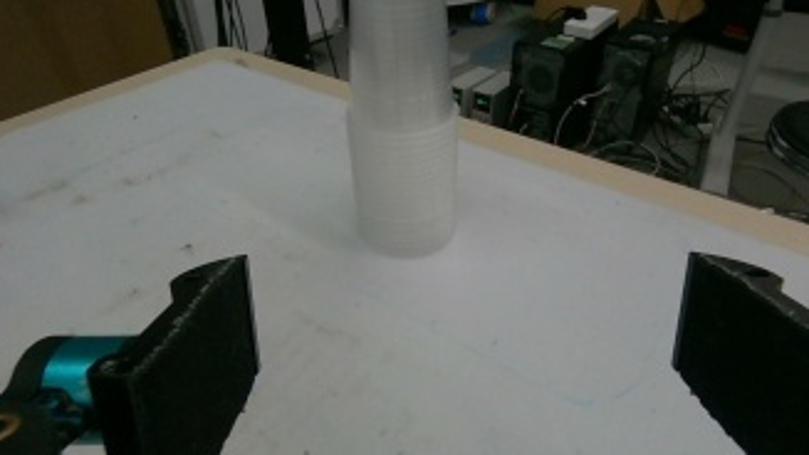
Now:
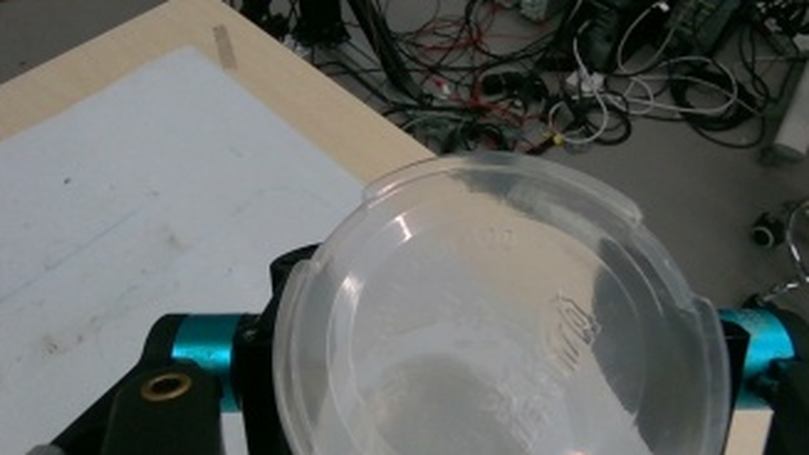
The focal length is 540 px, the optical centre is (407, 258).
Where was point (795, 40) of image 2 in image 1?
[698, 127]
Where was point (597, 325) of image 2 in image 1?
out of view
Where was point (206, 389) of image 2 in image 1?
on the gripper
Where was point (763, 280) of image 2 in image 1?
hidden
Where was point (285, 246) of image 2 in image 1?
[300, 129]
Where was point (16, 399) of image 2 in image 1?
[103, 206]
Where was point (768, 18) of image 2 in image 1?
[672, 115]
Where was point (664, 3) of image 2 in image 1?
[583, 100]
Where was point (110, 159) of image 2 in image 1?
[166, 106]
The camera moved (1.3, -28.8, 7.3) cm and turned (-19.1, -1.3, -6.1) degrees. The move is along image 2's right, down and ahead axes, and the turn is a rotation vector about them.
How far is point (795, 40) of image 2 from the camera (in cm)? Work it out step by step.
In image 1: (698, 127)
Lens distortion: small
Corrected for the turn = (698, 127) rotated by (19.1, 1.3, 6.1) degrees = (783, -52)
Parallax in y = -52 - 40 = -92 px
Pixels from centre = -52 - 258 = -310 px
Depth = (focal length · move down - pixels from centre · move ahead) / parallax = (540 · (-28.8) - (-310) · 7.3) / (-92) = (-15552 - (-2263)) / (-92) = -13289 / (-92) = 144.4 cm
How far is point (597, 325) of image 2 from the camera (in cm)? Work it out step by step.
In image 1: out of view, so can't triangulate
Estimated depth ≈ 8.6 cm
